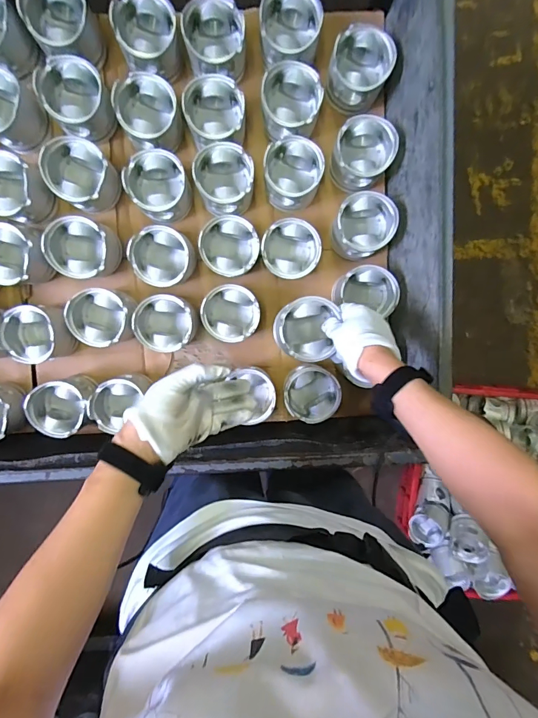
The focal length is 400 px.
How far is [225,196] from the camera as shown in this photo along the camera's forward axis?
0.628 m

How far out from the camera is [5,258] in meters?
0.648

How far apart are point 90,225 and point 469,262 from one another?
1.019 metres

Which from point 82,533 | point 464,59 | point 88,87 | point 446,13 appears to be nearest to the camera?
point 82,533

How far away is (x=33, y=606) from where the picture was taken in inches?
12.20

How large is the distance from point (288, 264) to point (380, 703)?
0.559m

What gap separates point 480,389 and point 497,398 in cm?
5.2

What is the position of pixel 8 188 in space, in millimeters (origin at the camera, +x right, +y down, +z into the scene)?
(-426, -278, 650)

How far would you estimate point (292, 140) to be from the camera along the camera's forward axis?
2.022ft

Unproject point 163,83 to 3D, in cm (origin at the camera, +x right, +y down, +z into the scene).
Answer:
(-15.9, -41.3, 59.7)

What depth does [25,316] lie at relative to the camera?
63.2cm

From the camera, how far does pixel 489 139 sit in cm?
115.9

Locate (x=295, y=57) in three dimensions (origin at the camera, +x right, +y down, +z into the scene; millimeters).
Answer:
(42, -471, 620)

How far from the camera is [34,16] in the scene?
0.583 meters

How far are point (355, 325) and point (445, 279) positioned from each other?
0.157 m

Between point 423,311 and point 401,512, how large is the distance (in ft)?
2.710

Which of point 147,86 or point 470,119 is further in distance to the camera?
point 470,119

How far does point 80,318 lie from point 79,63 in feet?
1.230

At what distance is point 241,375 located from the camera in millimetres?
651

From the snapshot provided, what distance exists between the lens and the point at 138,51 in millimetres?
590

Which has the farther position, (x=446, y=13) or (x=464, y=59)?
(x=464, y=59)

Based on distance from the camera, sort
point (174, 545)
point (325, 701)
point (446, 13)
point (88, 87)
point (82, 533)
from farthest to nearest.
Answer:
1. point (88, 87)
2. point (446, 13)
3. point (174, 545)
4. point (82, 533)
5. point (325, 701)
